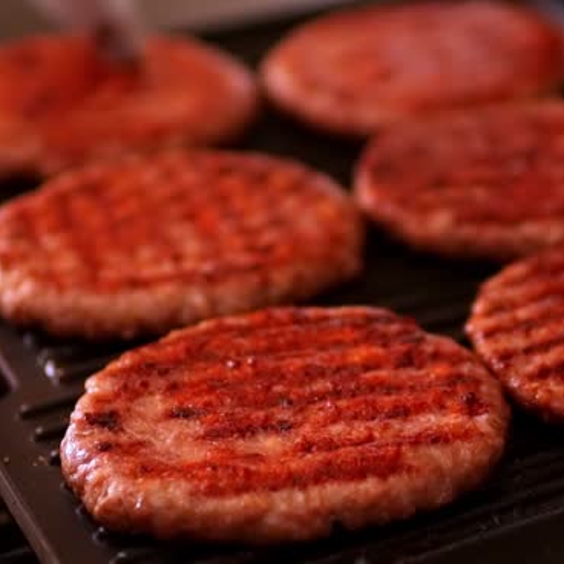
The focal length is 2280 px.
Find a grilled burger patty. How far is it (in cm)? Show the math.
Pixel: (282, 426)
Edges: (62, 451), (503, 405)
Size in the image = sqrt((503 - 62)**2 + (451 - 405)**2) = 443 px
Real size ~ 10.2 cm
Distance = focal length * real size / size in the image = 2280 * 10.2 / 443 = 52.5 cm
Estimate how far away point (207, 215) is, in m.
0.629
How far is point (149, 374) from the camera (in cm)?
54.7
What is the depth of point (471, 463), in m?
0.515
